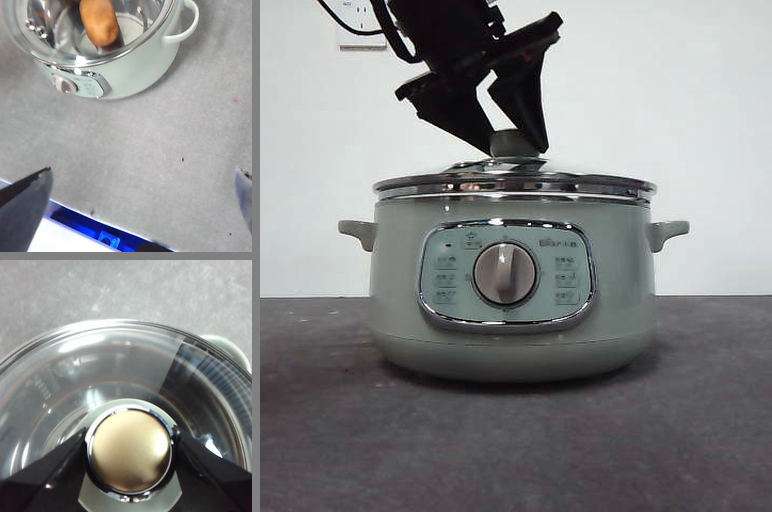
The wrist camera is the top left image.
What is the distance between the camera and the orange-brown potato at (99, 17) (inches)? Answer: 15.4in.
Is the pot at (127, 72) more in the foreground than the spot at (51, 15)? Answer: Yes.
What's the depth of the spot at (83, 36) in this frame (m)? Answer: 0.472m.
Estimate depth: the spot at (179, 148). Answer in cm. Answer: 42.3cm.
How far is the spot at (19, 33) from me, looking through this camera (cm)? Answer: 37.3cm.
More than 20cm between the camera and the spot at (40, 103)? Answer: Yes.
